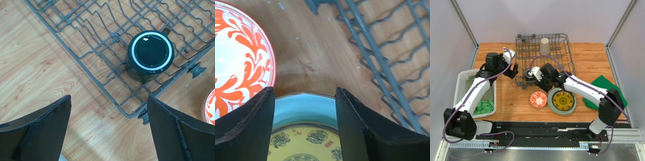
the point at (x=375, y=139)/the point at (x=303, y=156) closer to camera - The point at (x=375, y=139).
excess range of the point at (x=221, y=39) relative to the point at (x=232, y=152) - 15.1 centimetres.
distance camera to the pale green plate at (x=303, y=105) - 24.4 centimetres.
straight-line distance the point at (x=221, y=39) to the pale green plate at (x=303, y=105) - 10.8 centimetres.
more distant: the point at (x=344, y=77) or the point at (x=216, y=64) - The point at (x=344, y=77).
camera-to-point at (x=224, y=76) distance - 23.0 centimetres.
